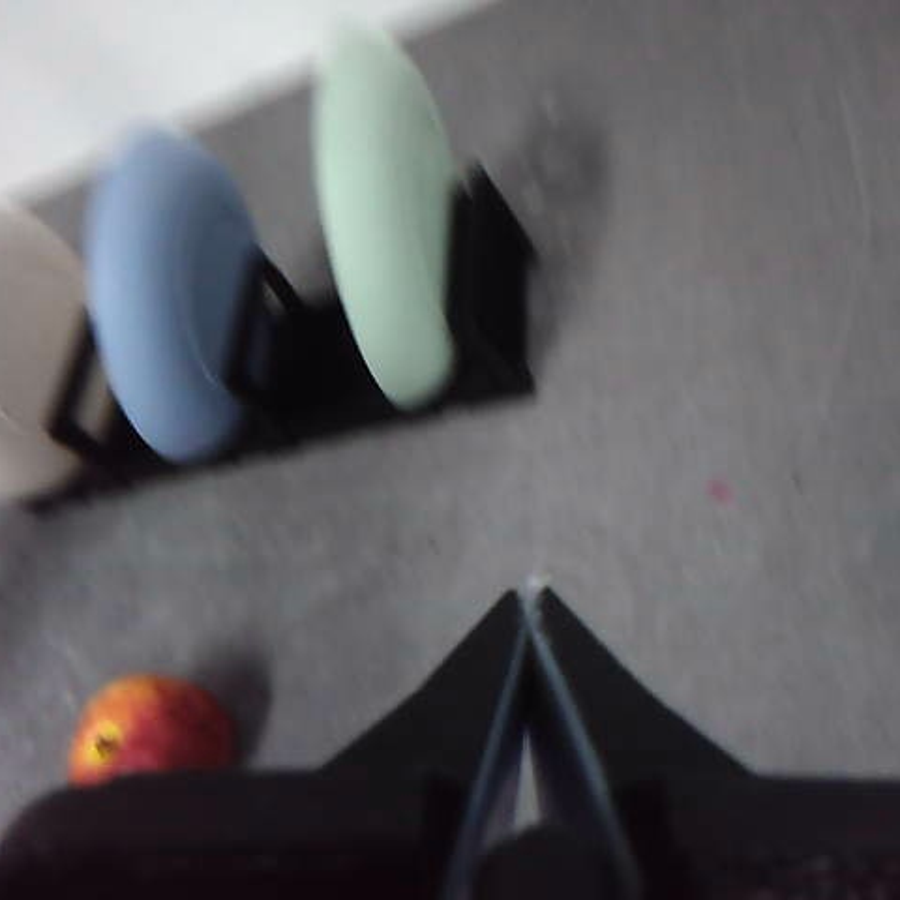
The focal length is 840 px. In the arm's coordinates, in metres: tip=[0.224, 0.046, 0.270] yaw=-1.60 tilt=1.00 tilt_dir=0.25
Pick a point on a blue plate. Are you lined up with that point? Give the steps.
Blue plate: at (169, 244)
Where the gripper would land if lowered vertically: (779, 846)
Error right in the picture ~ -0.236 m
Error up in the picture ~ 0.263 m
Picture right, in the arm's axes = (cos(yaw), sin(yaw)) = (cos(-1.60), sin(-1.60)) = (-0.029, -1.000)
Picture up, in the arm's axes = (-sin(yaw), cos(yaw)) = (1.000, -0.029)
Move = error right * picture right + error up * picture up = -0.236 * (-0.029, -1.000) + 0.263 * (1.000, -0.029) = (0.270, 0.228) m
New position = tip + move = (0.224, 0.046) + (0.270, 0.228) = (0.494, 0.274) m
Length of the move = sqrt(0.270**2 + 0.228**2) = 0.353 m
Lined up (within 0.02 m)? 0.353 >= 0.02, so no
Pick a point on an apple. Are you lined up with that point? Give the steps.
Apple: at (149, 722)
Where the gripper would land if lowered vertically: (779, 846)
Error right in the picture ~ -0.288 m
Error up in the picture ~ 0.061 m
Picture right, in the arm's axes = (cos(yaw), sin(yaw)) = (cos(-1.60), sin(-1.60)) = (-0.029, -1.000)
Picture up, in the arm's axes = (-sin(yaw), cos(yaw)) = (1.000, -0.029)
Move = error right * picture right + error up * picture up = -0.288 * (-0.029, -1.000) + 0.061 * (1.000, -0.029) = (0.069, 0.286) m
New position = tip + move = (0.224, 0.046) + (0.069, 0.286) = (0.293, 0.332) m
Length of the move = sqrt(0.069**2 + 0.286**2) = 0.294 m
Lined up (within 0.02 m)? 0.294 >= 0.02, so no
